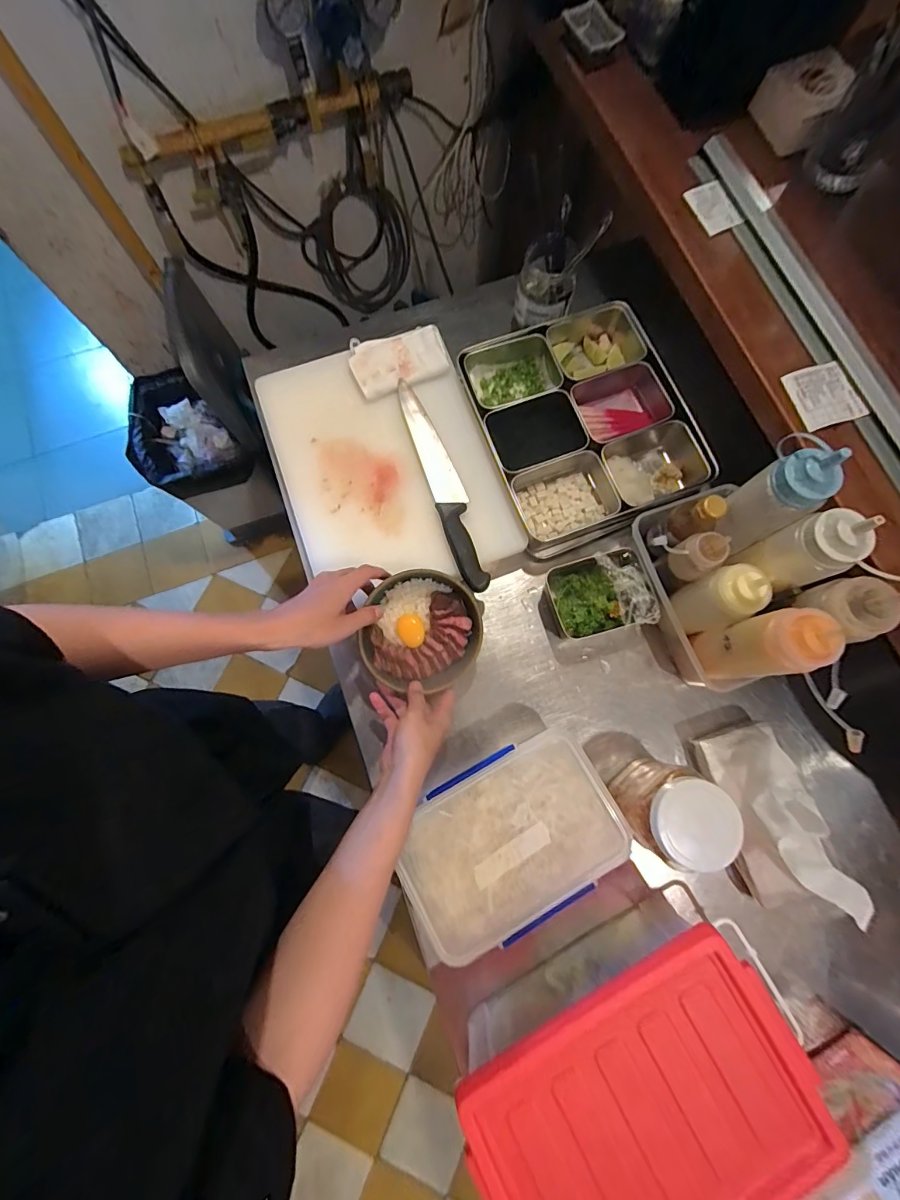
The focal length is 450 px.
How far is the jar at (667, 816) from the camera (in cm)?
51.8
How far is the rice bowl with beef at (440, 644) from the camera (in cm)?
58.5
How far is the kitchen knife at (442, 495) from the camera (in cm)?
63.8
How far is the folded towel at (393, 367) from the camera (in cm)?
68.0
